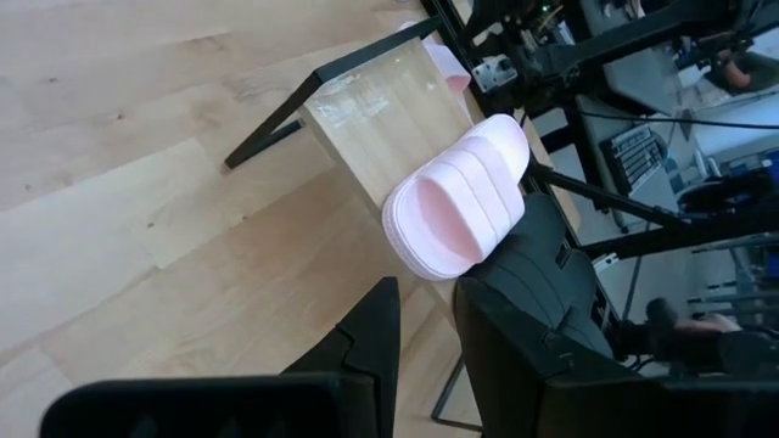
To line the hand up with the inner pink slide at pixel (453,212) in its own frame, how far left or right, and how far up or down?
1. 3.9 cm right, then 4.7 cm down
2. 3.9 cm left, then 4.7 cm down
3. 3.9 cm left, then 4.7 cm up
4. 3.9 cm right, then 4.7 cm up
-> 1.
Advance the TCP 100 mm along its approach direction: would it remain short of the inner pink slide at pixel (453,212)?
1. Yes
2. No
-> 1.
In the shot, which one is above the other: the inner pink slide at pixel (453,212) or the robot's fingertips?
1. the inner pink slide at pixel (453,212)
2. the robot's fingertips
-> 1.
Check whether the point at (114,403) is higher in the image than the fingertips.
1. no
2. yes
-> 1.
